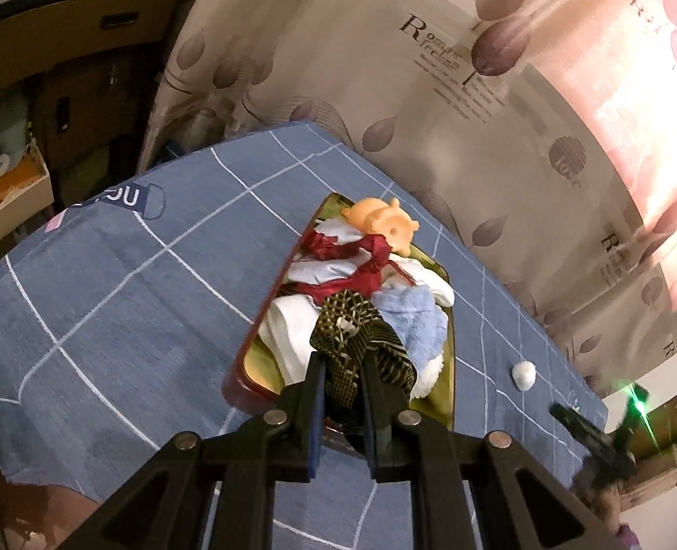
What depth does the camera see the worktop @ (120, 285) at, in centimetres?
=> About 17.7 centimetres
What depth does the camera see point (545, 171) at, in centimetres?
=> About 40.9 centimetres
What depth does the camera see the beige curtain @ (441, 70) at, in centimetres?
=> About 37.9 centimetres
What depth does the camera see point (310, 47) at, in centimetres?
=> About 40.9 centimetres
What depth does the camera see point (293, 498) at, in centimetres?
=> About 15.5 centimetres
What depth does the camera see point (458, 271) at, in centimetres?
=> About 47.3 centimetres
